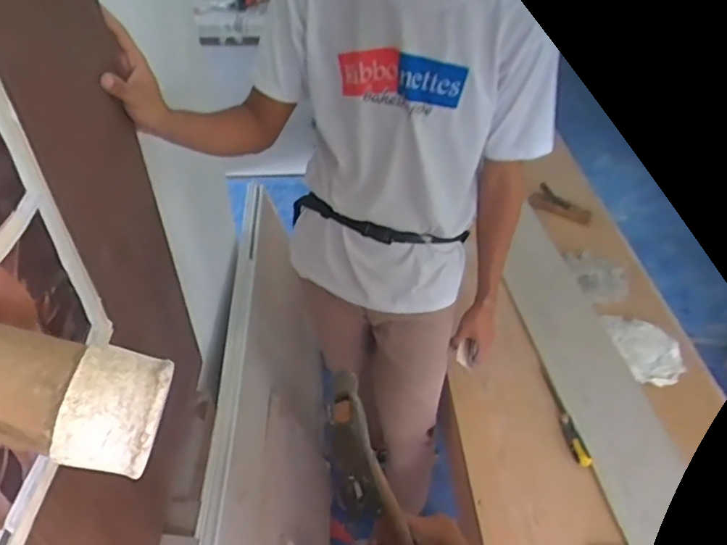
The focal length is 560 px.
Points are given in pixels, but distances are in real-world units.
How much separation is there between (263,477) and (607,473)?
0.835 m

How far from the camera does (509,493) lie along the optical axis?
42.73 inches

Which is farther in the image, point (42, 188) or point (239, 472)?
point (239, 472)

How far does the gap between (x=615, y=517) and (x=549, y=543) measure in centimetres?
13.6

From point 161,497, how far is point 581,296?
1.158 metres

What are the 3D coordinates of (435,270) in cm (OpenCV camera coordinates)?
(13.8, -0.4, 108.0)

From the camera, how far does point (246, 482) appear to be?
1427mm

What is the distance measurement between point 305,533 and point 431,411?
54.3cm

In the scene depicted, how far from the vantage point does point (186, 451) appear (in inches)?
41.67

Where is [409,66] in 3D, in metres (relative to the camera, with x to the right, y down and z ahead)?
(0.069, -0.312, 0.851)

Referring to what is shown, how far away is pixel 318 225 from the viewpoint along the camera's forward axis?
1070mm

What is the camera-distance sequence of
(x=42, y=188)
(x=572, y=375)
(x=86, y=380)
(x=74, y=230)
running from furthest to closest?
(x=572, y=375) > (x=74, y=230) > (x=42, y=188) > (x=86, y=380)

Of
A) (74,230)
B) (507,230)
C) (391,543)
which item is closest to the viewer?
(391,543)

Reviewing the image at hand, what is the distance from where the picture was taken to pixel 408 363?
120.6 cm

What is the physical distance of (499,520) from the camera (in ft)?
3.469

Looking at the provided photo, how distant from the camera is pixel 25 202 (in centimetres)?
50.4

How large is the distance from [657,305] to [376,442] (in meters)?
0.860

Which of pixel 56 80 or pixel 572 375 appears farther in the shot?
pixel 572 375

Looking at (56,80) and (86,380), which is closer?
(86,380)

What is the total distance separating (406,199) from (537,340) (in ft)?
1.762

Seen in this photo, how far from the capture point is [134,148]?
765 millimetres

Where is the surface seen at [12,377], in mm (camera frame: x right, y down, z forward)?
(-88, 26, 141)

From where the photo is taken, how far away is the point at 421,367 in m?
1.224
